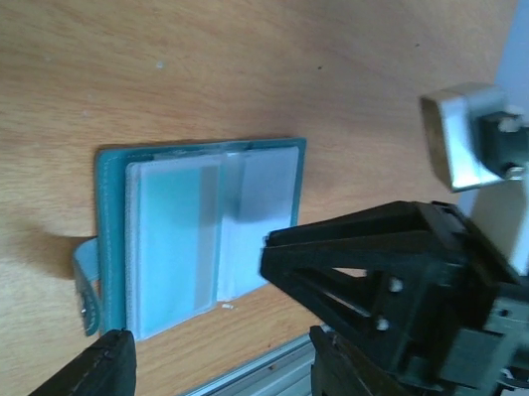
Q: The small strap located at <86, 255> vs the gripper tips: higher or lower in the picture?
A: The small strap located at <86, 255> is higher in the picture.
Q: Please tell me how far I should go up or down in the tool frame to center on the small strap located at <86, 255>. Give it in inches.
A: Move 0.9 in down.
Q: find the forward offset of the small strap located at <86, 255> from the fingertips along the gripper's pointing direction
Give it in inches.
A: I'd say 3.1 in.
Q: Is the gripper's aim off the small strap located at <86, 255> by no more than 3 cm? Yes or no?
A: No
